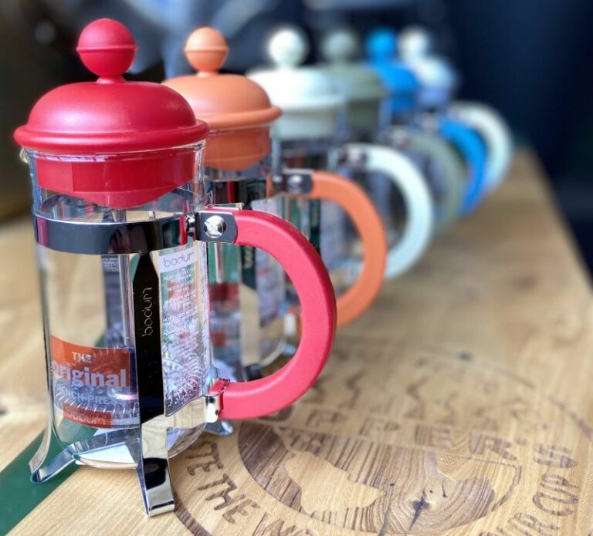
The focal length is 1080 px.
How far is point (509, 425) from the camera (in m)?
0.546
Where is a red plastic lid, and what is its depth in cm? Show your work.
Position in the image: (112, 129)
Edge pixels: (78, 43), (161, 194)
Size in the image = √((161 - 78)² + (194 - 43)²) = 172 px
True size ≈ 7.1 cm
Distance = focal length × true size / size in the image = 1080 × 7.1 / 172 = 44.6 cm
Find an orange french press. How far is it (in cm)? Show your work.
Position in the image: (265, 191)
Edge pixels: (215, 31), (283, 348)
Size in the image = √((283 - 215)² + (348 - 31)²) = 324 px
True size ≈ 16.7 cm
Distance = focal length × true size / size in the image = 1080 × 16.7 / 324 = 55.7 cm
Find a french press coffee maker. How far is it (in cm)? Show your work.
Position in the image: (142, 273)
Edge pixels: (103, 18), (173, 504)
Size in the image = √((173 - 103)² + (504 - 18)²) = 491 px
True size ≈ 21.2 cm
Distance = focal length × true size / size in the image = 1080 × 21.2 / 491 = 46.6 cm
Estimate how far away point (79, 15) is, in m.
0.845
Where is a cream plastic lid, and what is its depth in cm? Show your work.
Position in the image: (298, 88)
Edge pixels: (274, 32), (319, 136)
Size in the image = √((319 - 274)² + (136 - 32)²) = 113 px
True size ≈ 6.6 cm
Distance = focal length × true size / size in the image = 1080 × 6.6 / 113 = 63.1 cm
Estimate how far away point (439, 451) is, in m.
0.519
